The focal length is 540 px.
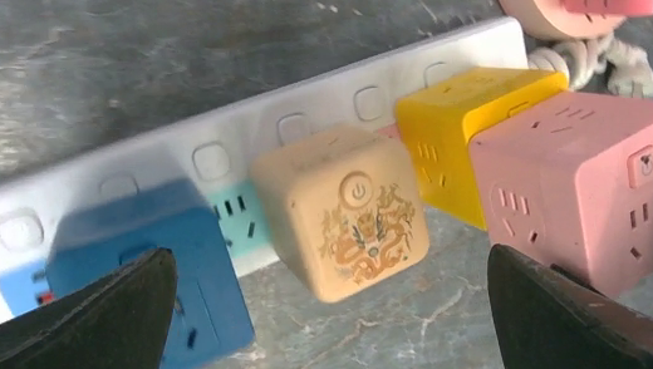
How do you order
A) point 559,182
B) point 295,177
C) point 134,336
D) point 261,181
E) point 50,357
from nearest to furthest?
point 50,357
point 134,336
point 559,182
point 295,177
point 261,181

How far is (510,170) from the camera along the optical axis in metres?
0.202

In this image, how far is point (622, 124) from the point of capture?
0.190 meters

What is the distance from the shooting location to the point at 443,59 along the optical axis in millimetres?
283

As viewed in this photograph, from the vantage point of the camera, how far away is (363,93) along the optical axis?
0.267 metres

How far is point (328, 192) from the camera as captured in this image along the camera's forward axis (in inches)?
8.15

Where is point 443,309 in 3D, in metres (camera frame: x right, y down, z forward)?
(0.077, 0.082, 0.353)

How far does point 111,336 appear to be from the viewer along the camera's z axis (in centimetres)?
10.6

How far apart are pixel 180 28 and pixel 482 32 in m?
0.159

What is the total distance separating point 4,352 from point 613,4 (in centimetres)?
29.8

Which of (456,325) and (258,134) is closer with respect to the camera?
(258,134)

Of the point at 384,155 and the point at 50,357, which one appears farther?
the point at 384,155

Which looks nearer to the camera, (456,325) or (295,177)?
(295,177)

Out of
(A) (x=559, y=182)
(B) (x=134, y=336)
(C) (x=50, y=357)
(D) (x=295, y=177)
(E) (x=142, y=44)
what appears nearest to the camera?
(C) (x=50, y=357)

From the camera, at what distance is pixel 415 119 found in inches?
10.03

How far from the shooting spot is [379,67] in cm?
27.1

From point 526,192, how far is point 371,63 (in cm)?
10.9

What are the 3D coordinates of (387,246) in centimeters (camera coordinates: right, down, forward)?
(2.5, 2.6, 22.3)

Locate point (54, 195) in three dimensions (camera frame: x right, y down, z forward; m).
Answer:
(-0.111, 0.004, 0.223)

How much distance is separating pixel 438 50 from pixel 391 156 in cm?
9.4

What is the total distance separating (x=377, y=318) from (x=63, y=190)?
0.195m

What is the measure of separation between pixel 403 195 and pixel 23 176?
0.173 meters

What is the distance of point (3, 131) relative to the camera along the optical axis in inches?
9.58
